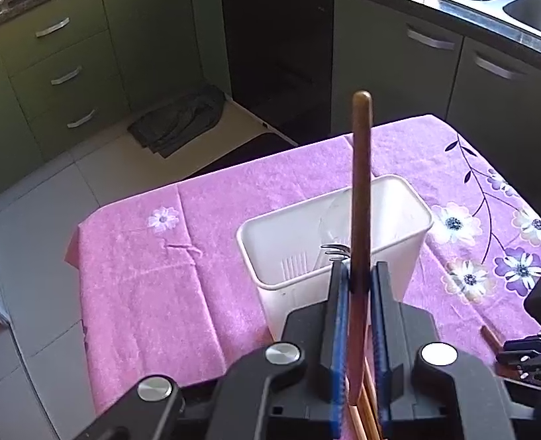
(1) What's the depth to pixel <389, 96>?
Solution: Roughly 103.9cm from the viewpoint.
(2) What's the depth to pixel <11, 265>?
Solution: Roughly 141.3cm from the viewpoint.
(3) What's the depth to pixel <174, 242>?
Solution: Roughly 50.9cm from the viewpoint.
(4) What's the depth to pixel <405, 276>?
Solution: Roughly 34.5cm from the viewpoint.
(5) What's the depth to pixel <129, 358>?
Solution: Roughly 41.2cm from the viewpoint.
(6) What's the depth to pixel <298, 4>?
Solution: Roughly 111.0cm from the viewpoint.
